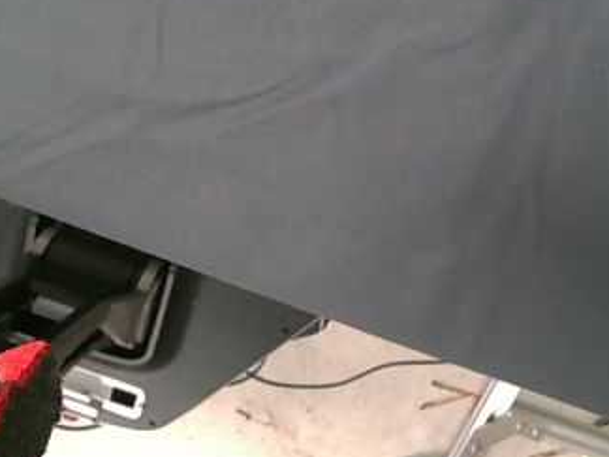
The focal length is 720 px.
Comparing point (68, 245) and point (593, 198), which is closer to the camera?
point (593, 198)

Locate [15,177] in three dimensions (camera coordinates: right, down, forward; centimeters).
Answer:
(-12.3, -2.2, 31.2)

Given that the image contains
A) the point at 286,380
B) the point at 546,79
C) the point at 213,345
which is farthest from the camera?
the point at 286,380

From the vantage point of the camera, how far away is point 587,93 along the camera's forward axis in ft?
0.897

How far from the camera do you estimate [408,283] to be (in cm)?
31.2

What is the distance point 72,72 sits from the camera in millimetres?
291

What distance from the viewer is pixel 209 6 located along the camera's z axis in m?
0.276

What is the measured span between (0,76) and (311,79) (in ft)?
0.417

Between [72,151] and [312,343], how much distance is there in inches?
41.43

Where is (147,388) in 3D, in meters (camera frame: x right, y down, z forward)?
(-0.217, 0.220, 1.031)

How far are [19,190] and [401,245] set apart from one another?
16.6 centimetres

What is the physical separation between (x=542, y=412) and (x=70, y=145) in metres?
1.093

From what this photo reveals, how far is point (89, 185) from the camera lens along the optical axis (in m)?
0.310

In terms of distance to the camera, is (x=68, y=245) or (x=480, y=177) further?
(x=68, y=245)

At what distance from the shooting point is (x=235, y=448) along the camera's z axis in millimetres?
1403

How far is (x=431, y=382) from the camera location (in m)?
1.324

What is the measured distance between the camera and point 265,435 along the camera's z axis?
1.389 metres

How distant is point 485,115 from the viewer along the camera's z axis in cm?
28.1

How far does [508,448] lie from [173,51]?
125.6cm

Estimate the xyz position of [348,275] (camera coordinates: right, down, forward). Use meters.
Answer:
(0.019, 0.020, 0.313)

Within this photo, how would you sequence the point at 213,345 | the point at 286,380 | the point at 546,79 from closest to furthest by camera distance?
the point at 546,79 → the point at 213,345 → the point at 286,380

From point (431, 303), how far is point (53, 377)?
0.234 m

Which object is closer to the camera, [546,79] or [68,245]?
[546,79]
